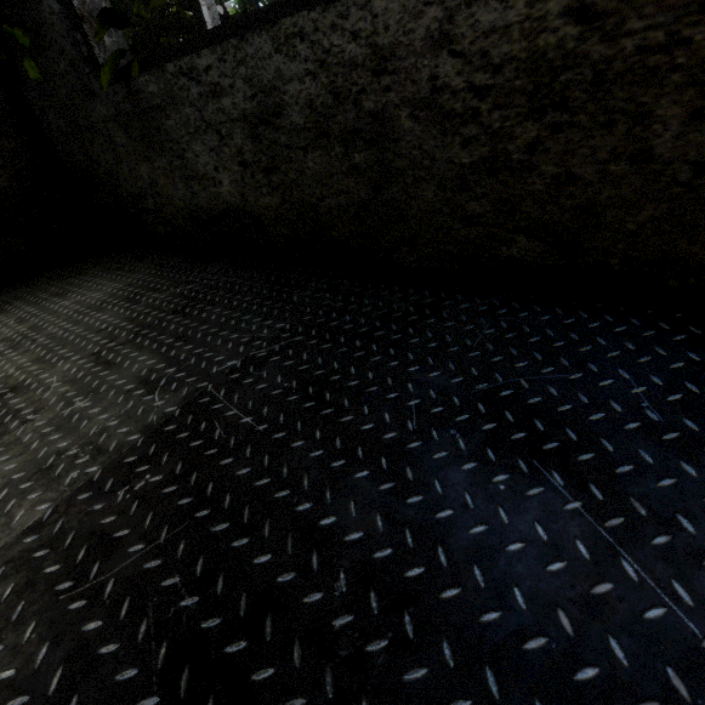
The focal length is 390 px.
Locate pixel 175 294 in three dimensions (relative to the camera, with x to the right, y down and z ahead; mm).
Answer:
(-896, -296, 1946)

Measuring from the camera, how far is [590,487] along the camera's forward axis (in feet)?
2.46

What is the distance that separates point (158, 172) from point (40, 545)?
1.95m

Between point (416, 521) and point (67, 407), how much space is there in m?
1.22

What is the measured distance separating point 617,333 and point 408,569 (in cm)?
87

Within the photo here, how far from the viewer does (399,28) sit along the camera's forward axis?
109cm

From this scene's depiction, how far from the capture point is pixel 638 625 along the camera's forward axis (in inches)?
22.5

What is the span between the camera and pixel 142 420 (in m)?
1.17

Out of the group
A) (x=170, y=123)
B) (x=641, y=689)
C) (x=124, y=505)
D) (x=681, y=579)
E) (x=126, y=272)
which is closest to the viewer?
(x=641, y=689)

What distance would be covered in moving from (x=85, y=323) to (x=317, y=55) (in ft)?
5.12

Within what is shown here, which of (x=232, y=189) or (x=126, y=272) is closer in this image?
(x=232, y=189)

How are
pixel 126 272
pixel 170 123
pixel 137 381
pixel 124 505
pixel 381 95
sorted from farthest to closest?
1. pixel 126 272
2. pixel 170 123
3. pixel 137 381
4. pixel 381 95
5. pixel 124 505

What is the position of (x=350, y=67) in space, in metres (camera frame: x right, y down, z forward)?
(-0.01, -0.91, 1.23)

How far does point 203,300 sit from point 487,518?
1.55 meters

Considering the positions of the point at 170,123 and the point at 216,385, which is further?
the point at 170,123

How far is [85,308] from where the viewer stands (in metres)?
2.01

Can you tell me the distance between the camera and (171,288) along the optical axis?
2.02 meters

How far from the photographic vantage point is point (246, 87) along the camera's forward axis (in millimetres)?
1490

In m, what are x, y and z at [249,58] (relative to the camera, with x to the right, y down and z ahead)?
(-0.38, -1.09, 1.41)

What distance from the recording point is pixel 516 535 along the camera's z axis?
2.30 ft

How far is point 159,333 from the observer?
1622 mm

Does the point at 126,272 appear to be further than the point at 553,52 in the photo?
Yes

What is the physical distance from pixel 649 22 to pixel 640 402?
32.3 inches
